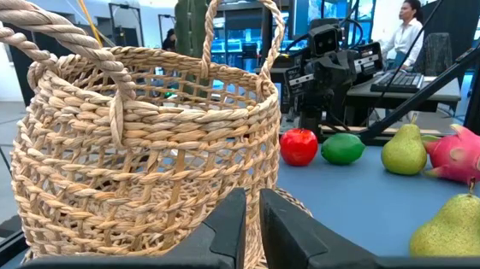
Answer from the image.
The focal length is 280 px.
Left of the end effector or right of it, where's the basket at (91, 126)? Return JSON.
Answer: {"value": "left"}
Need to align with the yellow-green pear at (453, 235): what's my horizontal and vertical correction? In centimetres, please. Return JSON. Use signs: + is right and down.
Answer: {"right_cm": 21.7, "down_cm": 11.3}
How far in front of the tool tip does the basket at (91, 126) sit along the approach axis, ignoring sideways offset? In centimetres, please. Return JSON.
Answer: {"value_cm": 5.8}
